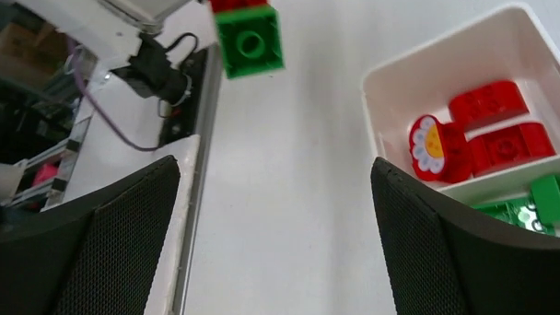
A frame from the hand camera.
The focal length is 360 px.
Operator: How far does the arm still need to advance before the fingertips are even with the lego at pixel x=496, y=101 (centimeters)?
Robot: I'd say 13.7 cm.
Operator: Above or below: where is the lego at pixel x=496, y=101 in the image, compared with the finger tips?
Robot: In the image, the lego at pixel x=496, y=101 is above the finger tips.
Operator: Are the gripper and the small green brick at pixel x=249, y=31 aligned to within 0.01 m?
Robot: no
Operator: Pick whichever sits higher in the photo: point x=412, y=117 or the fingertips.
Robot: Point x=412, y=117 is higher in the photo.
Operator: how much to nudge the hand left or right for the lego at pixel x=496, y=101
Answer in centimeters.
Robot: Roughly 18.9 cm right.
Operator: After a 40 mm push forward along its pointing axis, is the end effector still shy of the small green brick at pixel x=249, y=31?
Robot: yes
